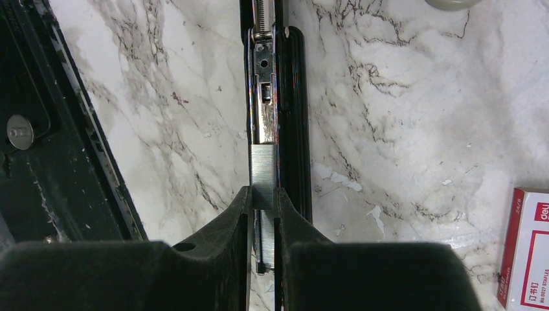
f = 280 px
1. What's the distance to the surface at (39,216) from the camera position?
~25.4 centimetres
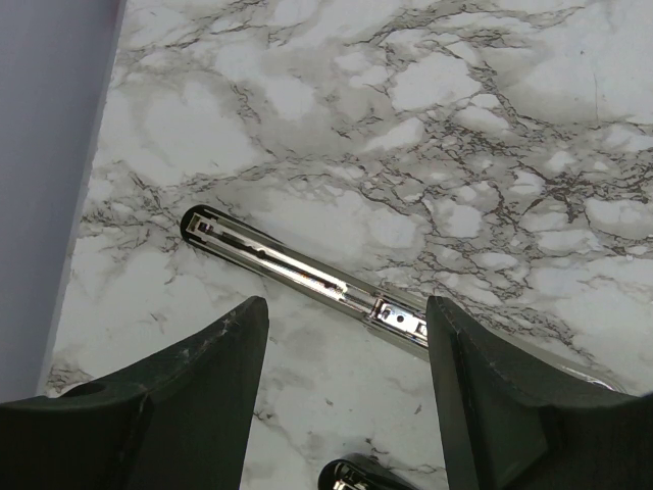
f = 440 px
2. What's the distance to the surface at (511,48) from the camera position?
~27.9 centimetres
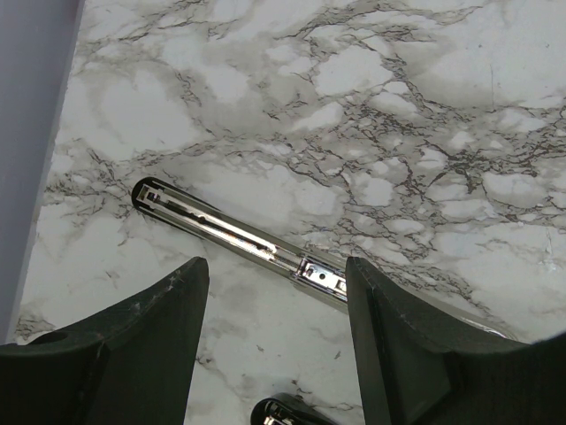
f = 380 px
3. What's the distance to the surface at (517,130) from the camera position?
~25.7 centimetres
